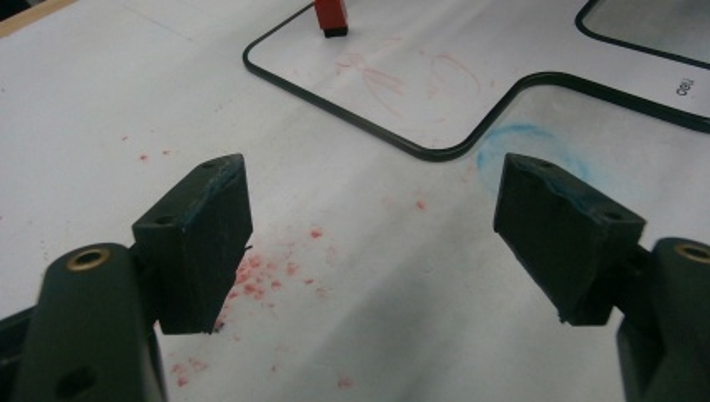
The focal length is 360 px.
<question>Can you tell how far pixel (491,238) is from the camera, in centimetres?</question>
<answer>About 14.4 centimetres</answer>
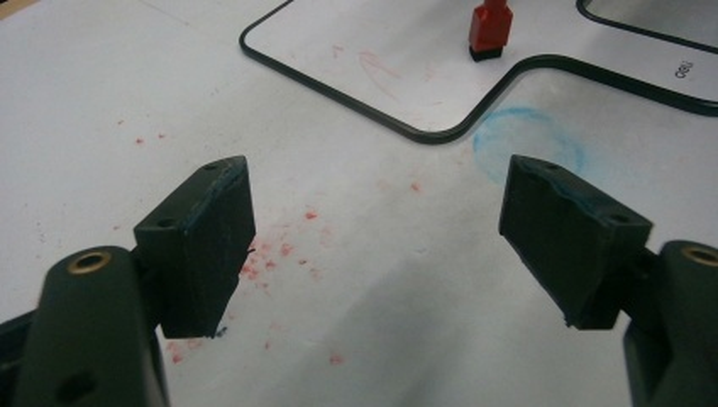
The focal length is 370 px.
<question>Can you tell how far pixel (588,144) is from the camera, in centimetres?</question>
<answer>About 15.8 centimetres</answer>
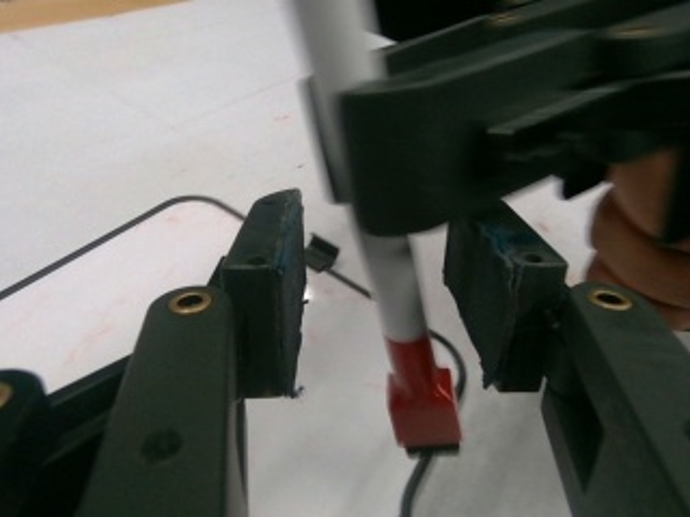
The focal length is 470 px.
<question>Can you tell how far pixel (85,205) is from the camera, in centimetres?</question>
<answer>About 22.1 centimetres</answer>
